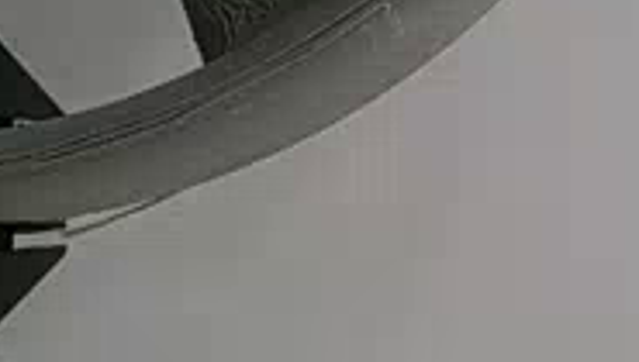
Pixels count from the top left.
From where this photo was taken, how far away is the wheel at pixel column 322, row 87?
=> 10.8 centimetres
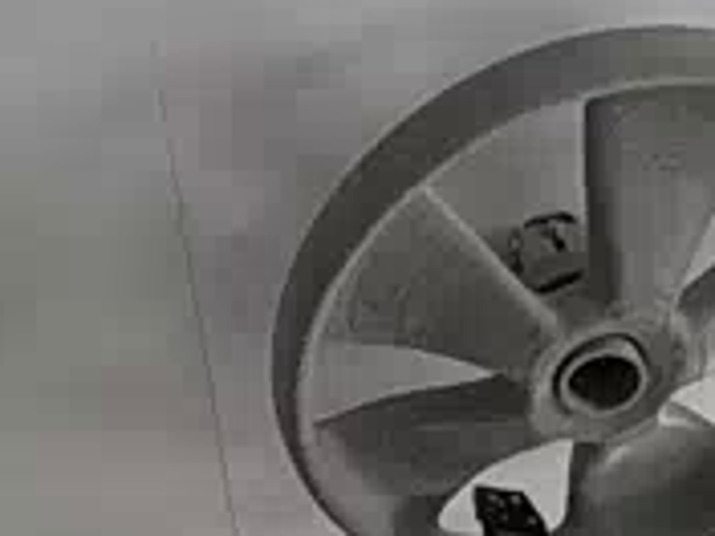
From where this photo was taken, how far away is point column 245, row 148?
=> 45.9 centimetres
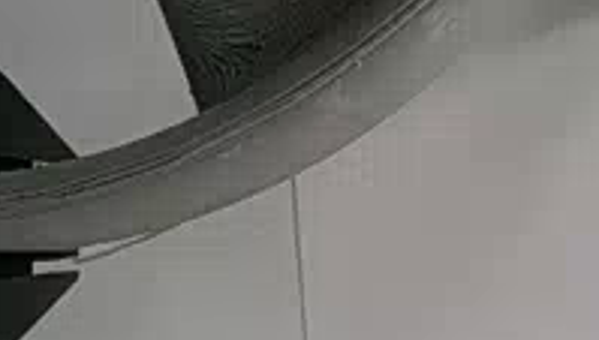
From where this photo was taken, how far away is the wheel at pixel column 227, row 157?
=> 10.9 centimetres
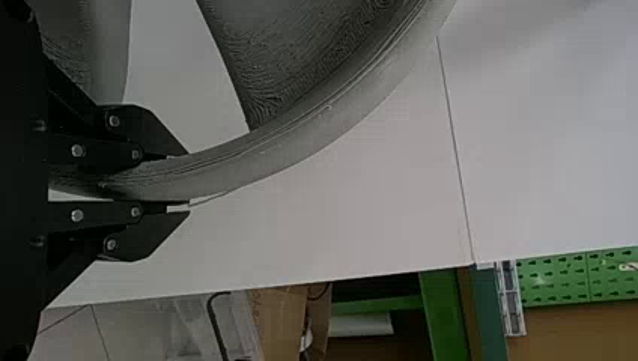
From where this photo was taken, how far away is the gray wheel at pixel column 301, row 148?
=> 11.0 centimetres
